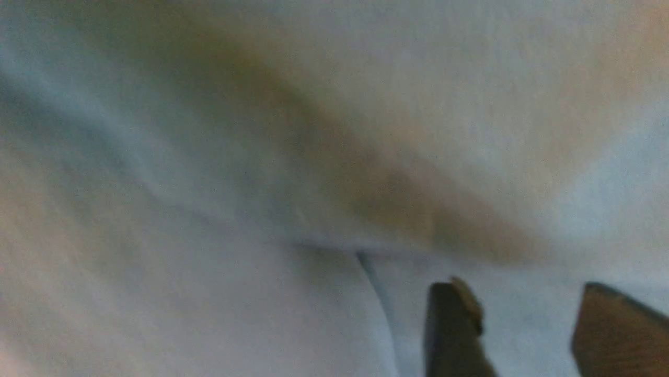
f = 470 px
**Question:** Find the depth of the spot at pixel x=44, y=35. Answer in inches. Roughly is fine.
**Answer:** About 5 in.

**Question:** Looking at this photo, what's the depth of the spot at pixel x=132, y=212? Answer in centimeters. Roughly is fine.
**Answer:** The depth is 14 cm.

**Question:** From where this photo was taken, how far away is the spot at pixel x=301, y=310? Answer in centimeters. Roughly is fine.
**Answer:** Roughly 16 cm from the viewpoint.

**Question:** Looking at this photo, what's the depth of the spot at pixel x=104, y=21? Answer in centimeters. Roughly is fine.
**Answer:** Estimated at 12 cm.

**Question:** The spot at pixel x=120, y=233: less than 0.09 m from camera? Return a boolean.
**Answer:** False

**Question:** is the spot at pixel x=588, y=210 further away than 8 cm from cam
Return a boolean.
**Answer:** True

